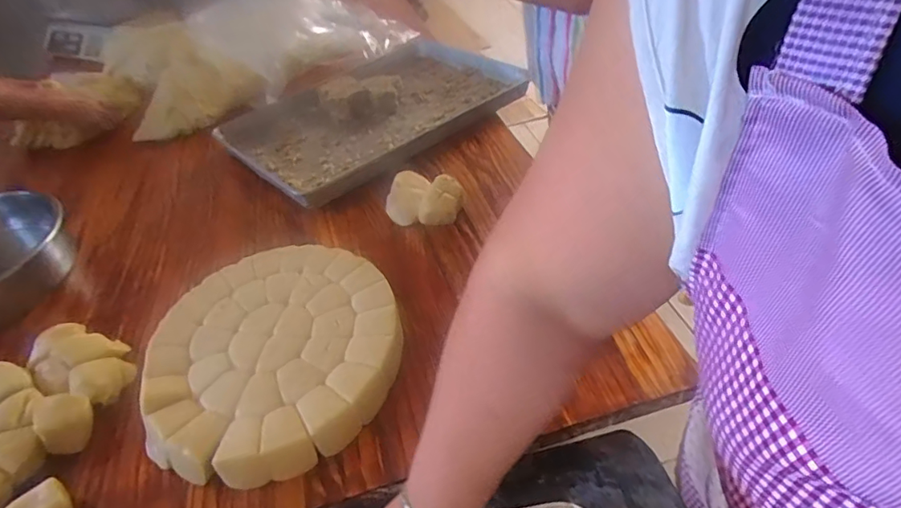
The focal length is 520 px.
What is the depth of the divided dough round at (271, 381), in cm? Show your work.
Endpoints: (143, 366), (399, 366)
Actual size ≈ 31.9 cm
Apparent size = 399 - 143 = 256 px
Depth = focal length · actual size / apparent size = 520 · 31.9 / 256 = 64.8 cm
